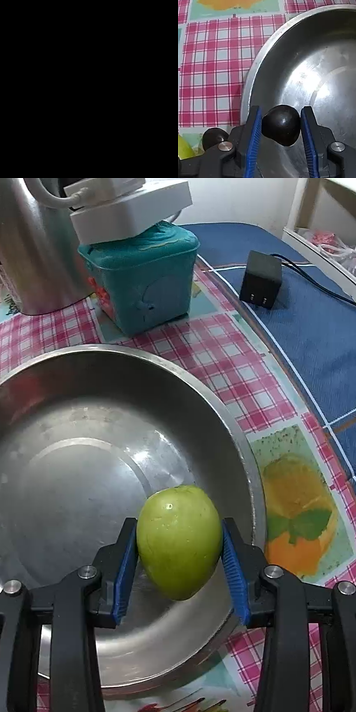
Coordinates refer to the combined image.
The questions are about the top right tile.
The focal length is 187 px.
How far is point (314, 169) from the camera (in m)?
0.065
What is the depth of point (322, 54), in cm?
20.1
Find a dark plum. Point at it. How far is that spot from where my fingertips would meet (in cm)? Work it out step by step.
Where the fingertips would meet: at (278, 110), depth ~ 13.1 cm
Dark plum: at (281, 124), depth ~ 11.1 cm
Forward = object depth - fingertip depth = 11.1 - 13.1 = -2.0 cm
Right of the fingertips ~ 0.2 cm
Down from the fingertips ~ 0.4 cm
Total distance = sqrt(forward**2 + right**2 + down**2) = sqrt((-2.0)**2 + 0.2**2 + 0.4**2) = 2.0 cm
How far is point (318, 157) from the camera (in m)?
0.068
